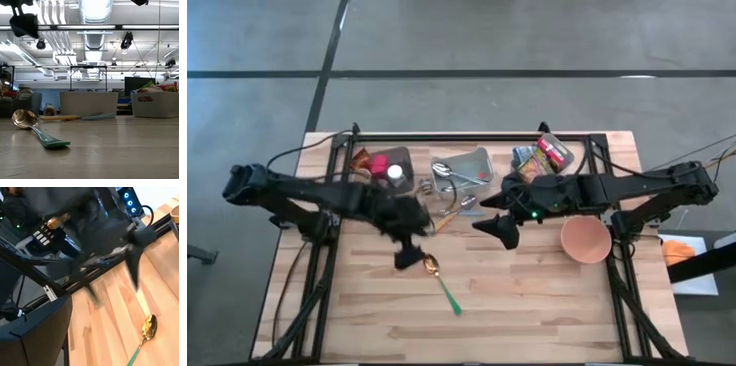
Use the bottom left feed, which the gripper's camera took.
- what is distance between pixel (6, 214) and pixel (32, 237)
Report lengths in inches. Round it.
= 11
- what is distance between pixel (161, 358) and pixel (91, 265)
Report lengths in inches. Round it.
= 16
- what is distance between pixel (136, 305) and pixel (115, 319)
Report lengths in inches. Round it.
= 3
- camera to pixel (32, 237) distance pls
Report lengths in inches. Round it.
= 70
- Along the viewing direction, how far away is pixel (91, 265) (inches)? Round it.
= 25
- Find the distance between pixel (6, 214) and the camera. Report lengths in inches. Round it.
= 66
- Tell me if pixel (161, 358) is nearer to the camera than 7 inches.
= nope
